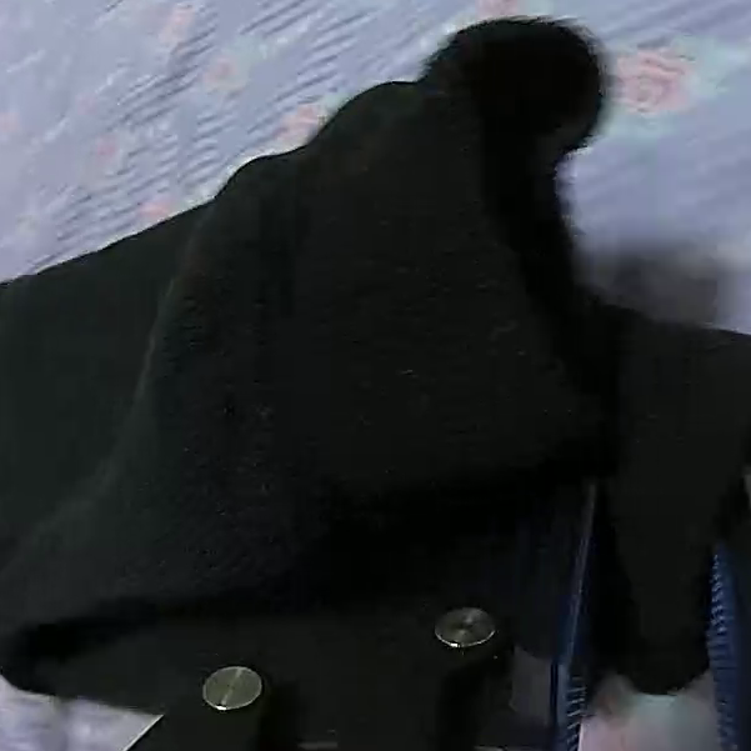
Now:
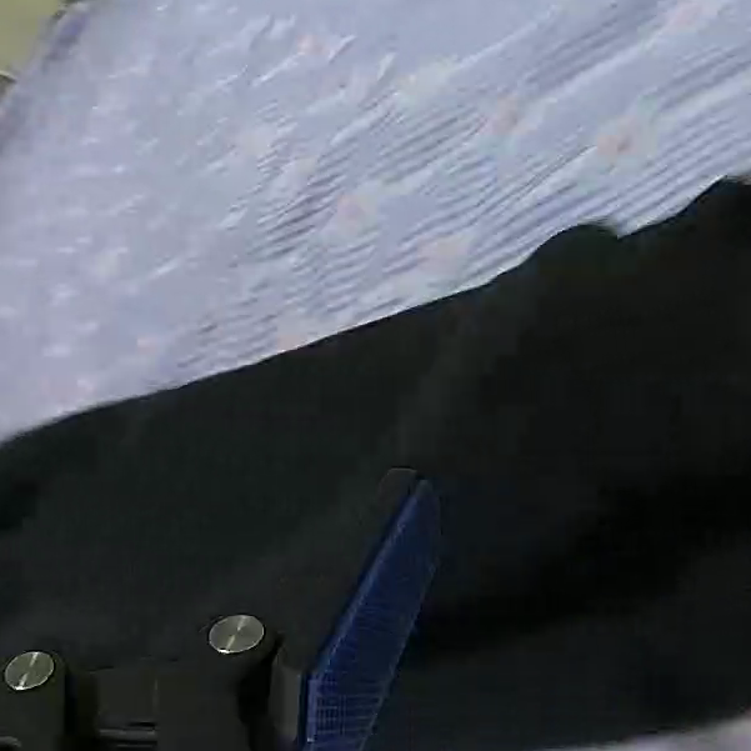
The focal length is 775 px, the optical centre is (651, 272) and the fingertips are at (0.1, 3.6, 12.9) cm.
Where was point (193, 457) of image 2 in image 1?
[46, 354]
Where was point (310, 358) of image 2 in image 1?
[150, 247]
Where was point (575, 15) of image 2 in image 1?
out of view
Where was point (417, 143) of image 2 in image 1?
out of view
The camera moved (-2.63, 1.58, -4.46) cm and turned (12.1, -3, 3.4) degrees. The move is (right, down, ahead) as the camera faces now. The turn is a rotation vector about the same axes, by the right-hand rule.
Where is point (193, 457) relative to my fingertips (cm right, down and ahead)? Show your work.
Same point in image 1: (46, 354)
Lens distortion: too large to triangulate
Depth: about 27.9 cm
Right of the camera: about -19.4 cm
Down from the camera: about 7.8 cm
From the fingertips = (right, down, depth) - fingertips = (-19.4, 7.8, 27.9) - (0.1, 3.6, 12.9) = (-19.5, 4.2, 15.0) cm
Between the fingers? no
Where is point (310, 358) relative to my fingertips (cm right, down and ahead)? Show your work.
Same point in image 1: (150, 247)
Lens distortion: too large to triangulate
Depth: about 27.5 cm
Right of the camera: about -13.1 cm
Down from the camera: about 3.3 cm
From the fingertips = (right, down, depth) - fingertips = (-13.1, 3.3, 27.5) - (0.1, 3.6, 12.9) = (-13.2, -0.3, 14.6) cm
Between the fingers? no
